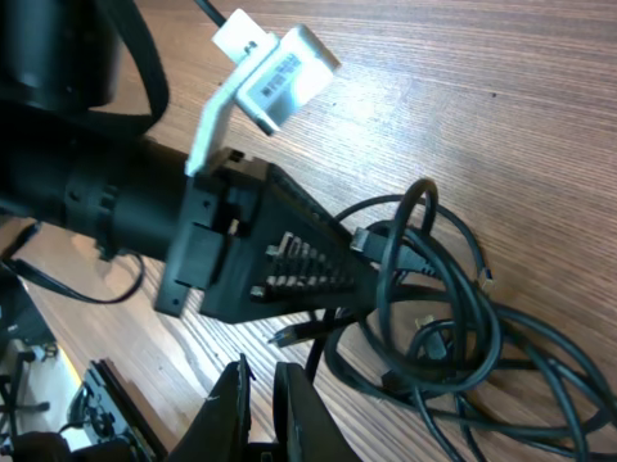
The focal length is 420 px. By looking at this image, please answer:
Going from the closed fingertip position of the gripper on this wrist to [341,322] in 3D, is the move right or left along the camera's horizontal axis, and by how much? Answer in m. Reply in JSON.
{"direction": "right", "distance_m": 0.028}

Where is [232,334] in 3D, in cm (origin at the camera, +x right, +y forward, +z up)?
(-7.9, 42.3, -10.6)

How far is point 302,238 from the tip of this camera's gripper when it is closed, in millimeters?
96

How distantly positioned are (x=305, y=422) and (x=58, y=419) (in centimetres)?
247.1

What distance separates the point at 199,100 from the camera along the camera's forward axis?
1.650ft

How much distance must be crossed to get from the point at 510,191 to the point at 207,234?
9.08 inches

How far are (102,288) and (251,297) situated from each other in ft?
1.518

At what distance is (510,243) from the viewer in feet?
0.987

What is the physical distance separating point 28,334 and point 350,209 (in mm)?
2122

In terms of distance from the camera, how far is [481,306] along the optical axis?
0.677 feet

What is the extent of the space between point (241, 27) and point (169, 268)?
0.107m

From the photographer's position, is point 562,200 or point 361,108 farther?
point 361,108

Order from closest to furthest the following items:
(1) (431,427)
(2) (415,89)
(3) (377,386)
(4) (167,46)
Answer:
(1) (431,427), (3) (377,386), (2) (415,89), (4) (167,46)

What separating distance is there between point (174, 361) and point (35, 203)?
0.331 metres

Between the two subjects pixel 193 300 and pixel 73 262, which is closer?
pixel 193 300

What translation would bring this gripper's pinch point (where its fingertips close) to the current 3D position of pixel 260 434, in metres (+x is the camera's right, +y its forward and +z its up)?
(-0.036, 0.293, -0.156)

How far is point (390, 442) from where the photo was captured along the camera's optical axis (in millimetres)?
324

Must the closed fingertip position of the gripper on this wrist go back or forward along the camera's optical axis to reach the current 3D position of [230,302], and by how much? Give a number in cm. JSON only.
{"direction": "forward", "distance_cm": 8.9}

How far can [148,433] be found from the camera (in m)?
0.459

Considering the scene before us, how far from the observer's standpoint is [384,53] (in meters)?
0.374

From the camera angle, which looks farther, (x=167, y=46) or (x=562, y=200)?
(x=167, y=46)

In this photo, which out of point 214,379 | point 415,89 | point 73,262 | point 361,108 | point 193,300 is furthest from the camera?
point 73,262

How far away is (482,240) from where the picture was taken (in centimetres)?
31.0

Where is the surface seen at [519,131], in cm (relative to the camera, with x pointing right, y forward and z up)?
(14.8, 30.8, 7.0)

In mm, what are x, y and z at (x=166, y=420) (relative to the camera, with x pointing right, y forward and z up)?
(-161, 457, -215)

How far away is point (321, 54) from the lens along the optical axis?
0.170m

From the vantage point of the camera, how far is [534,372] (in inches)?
11.14
